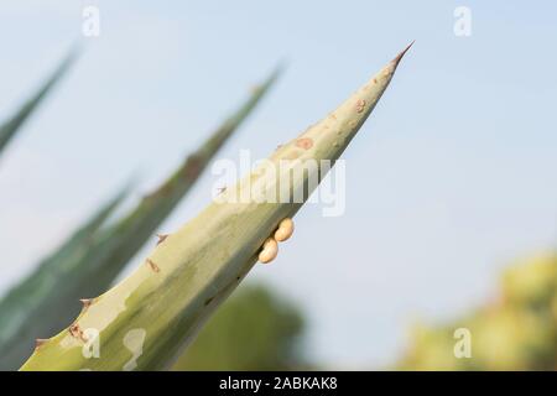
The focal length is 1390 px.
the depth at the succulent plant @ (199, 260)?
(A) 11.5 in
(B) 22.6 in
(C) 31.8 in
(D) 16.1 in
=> (C) 31.8 in
